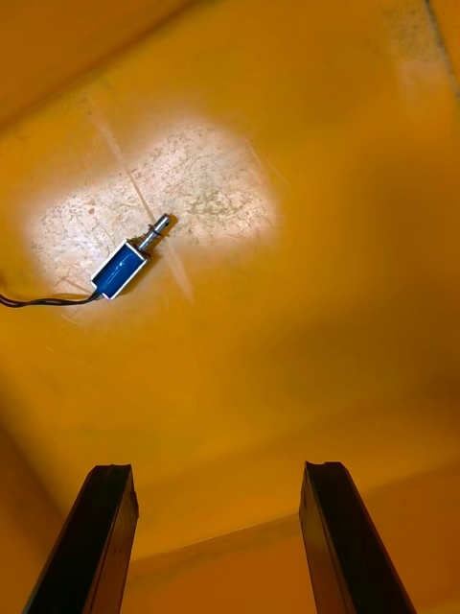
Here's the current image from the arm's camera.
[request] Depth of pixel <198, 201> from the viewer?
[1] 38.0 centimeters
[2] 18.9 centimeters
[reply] 2
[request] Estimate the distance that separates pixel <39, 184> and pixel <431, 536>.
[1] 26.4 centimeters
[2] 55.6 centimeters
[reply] 1
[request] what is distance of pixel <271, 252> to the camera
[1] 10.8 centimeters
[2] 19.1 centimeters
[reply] 2
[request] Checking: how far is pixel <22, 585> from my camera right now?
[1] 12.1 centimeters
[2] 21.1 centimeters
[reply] 2
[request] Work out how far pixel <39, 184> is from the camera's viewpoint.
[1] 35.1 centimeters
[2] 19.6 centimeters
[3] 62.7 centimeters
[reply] 2
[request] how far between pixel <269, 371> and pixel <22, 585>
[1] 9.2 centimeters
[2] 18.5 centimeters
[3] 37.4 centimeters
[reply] 2
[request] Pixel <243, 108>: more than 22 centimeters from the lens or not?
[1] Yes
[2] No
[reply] 2
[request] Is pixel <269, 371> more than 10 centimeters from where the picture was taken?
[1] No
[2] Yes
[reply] 2
